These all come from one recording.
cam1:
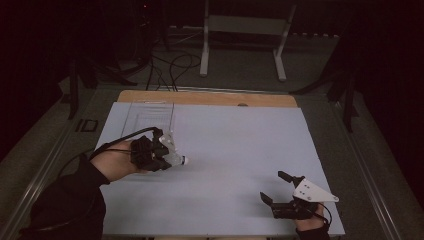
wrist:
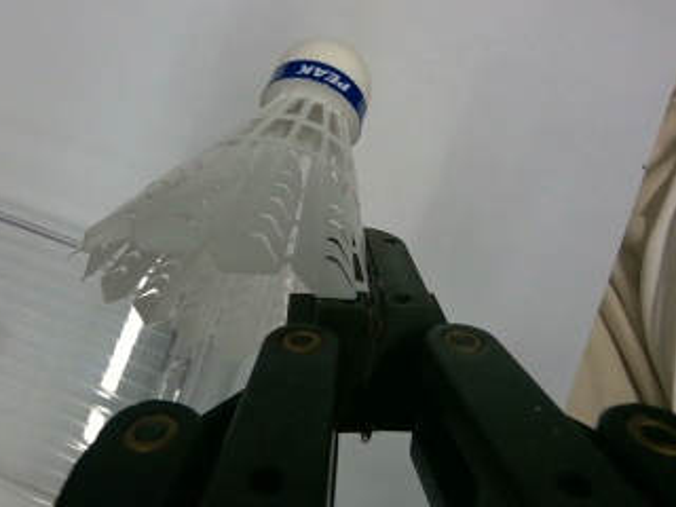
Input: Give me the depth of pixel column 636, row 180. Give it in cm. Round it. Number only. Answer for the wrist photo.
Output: 25
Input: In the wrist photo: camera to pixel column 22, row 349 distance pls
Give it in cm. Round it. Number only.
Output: 25
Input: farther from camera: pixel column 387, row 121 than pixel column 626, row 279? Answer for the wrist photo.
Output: nope
